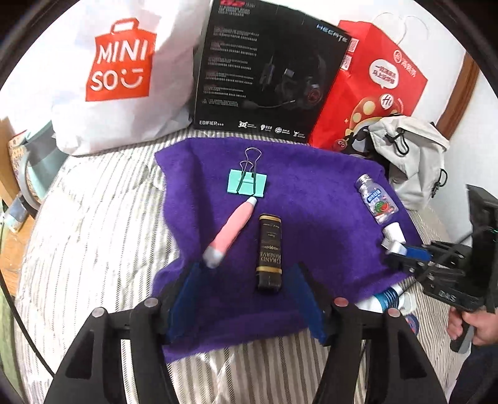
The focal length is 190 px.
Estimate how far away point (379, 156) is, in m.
0.32
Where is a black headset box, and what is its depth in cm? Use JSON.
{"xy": [265, 68], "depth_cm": 21.4}
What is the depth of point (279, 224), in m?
0.19
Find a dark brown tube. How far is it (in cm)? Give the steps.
Location: (270, 252)
Edges: (258, 253), (281, 253)
Size in the image = 281 - 258 = 23 px
True size ≈ 2.1 cm
Distance = focal length * true size / size in the image = 190 * 2.1 / 23 = 17.3 cm
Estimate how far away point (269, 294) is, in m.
0.15
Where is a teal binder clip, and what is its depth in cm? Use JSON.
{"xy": [247, 183], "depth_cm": 21.1}
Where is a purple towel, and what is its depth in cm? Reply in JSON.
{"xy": [311, 199], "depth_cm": 23.6}
